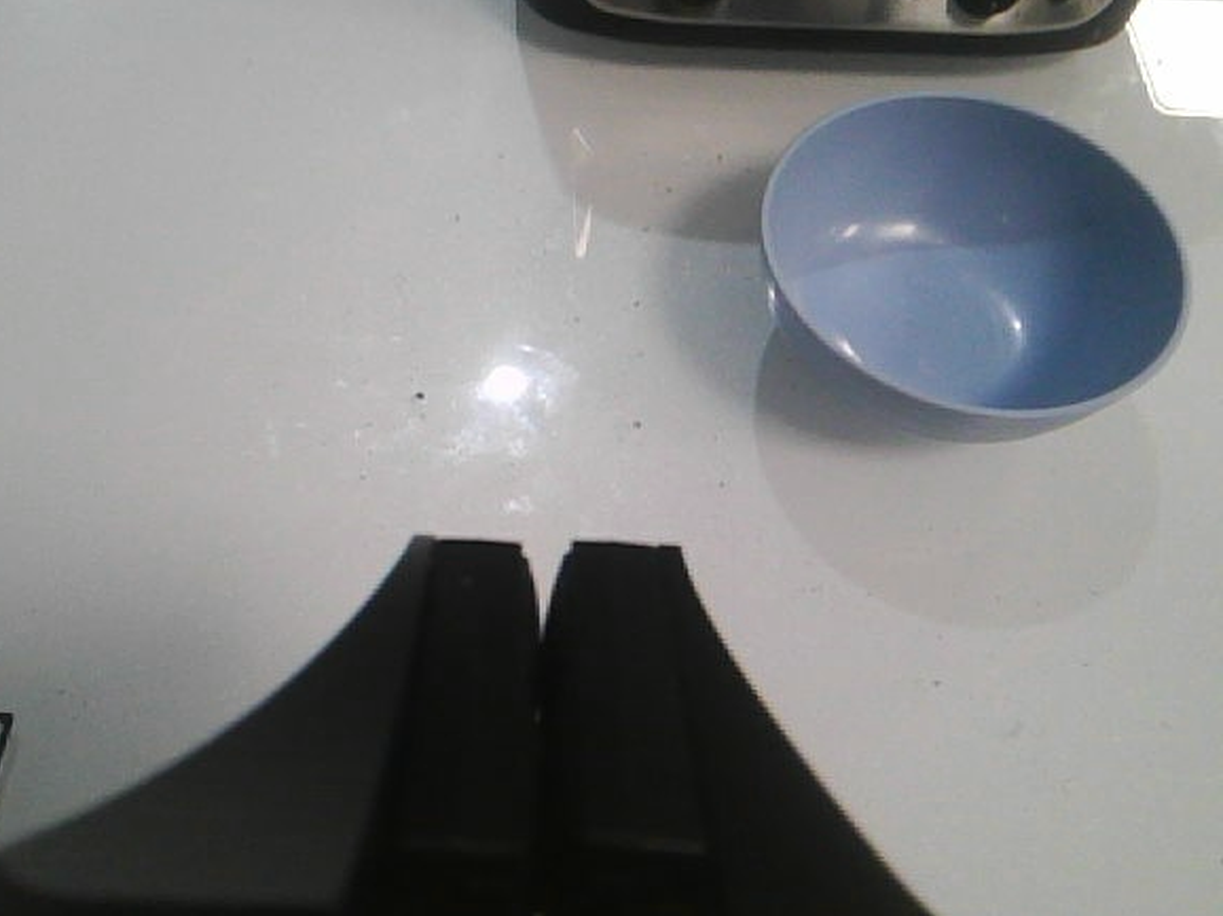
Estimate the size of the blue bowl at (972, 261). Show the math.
Actual span ~ 13.3 cm
Edge pixels: (792, 146), (1143, 379)
Span in the image = sqrt((1143 - 792)**2 + (379 - 146)**2) = 421 px
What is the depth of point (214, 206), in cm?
42.1
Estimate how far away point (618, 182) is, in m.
0.428
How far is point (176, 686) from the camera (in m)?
0.319
